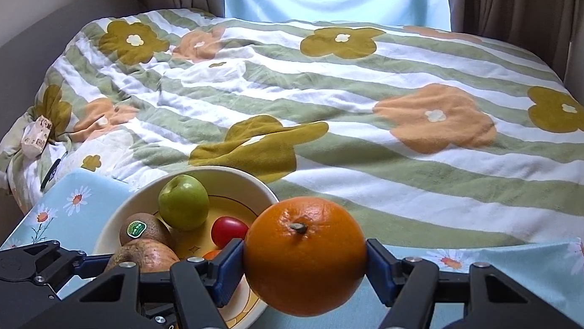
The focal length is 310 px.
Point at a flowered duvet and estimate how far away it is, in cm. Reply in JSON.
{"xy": [446, 140], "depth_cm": 59.6}
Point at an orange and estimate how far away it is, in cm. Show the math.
Position in the image: (303, 248)
Edge pixels: (243, 256), (366, 256)
Size in the image = 366 - 243 = 123 px
Real size ≈ 4.9 cm
Depth = focal length × real size / size in the image = 310 × 4.9 / 123 = 12.3 cm
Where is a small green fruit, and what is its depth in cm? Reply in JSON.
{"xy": [182, 199], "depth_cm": 27.3}
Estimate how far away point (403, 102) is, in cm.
71.1
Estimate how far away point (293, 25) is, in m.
1.111
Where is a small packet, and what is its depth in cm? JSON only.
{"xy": [35, 138], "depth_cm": 78.9}
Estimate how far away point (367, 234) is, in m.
0.484
